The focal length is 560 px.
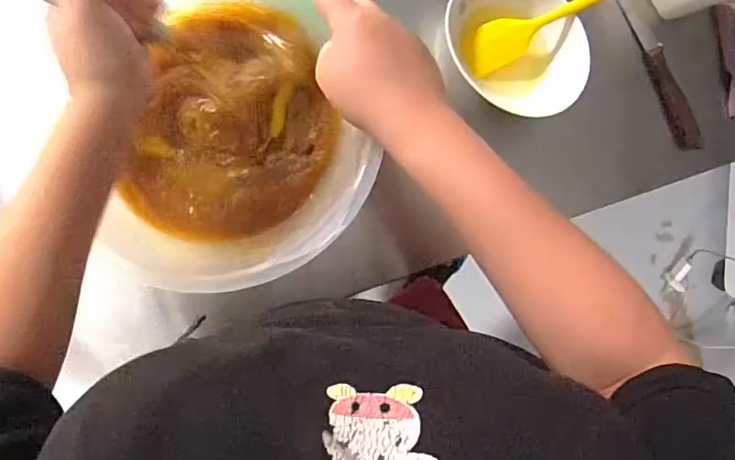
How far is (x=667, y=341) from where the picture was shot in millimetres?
277

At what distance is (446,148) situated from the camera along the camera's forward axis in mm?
329

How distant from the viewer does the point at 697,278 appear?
1497mm

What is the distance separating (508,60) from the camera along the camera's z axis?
47.1 centimetres

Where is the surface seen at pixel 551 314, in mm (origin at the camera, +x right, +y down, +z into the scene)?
(103, 43, 300)

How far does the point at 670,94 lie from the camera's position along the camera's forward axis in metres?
0.53

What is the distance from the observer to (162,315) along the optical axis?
46.0 cm

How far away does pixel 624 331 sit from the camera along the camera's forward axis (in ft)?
0.92

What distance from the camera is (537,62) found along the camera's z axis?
485mm

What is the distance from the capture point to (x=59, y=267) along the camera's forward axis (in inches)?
10.83
